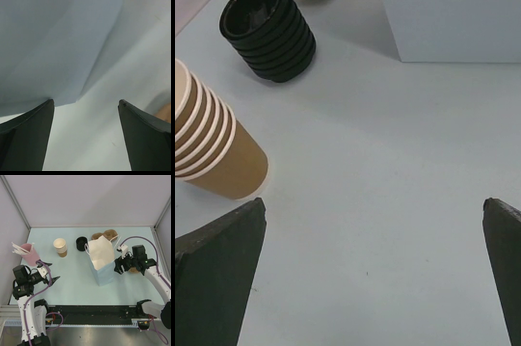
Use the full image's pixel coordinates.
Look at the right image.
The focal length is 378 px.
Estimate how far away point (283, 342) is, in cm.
33.7
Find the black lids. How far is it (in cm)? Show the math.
Pixel: (268, 29)
Endpoints: (242, 55), (297, 8)
Span in pixels = √((297 − 242)² + (55 − 8)²) = 72 px
Actual span ≈ 8.4 cm
Distance from the camera = focal length × actual span ÷ span in pixels = 378 × 8.4 ÷ 72 = 44.1 cm
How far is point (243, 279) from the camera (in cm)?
12.7
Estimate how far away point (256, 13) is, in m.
0.443
